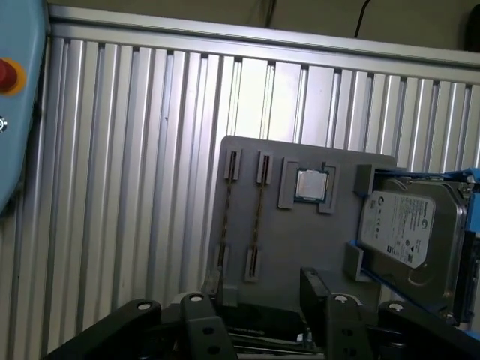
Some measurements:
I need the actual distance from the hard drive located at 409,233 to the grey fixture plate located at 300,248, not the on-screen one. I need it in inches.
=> Straight line: 4.9 inches.
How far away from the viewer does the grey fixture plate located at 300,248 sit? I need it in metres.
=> About 0.347 metres from the camera.
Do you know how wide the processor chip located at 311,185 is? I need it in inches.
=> About 1.4 inches.
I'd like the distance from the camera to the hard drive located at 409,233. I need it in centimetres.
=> I'd estimate 25.2 centimetres.
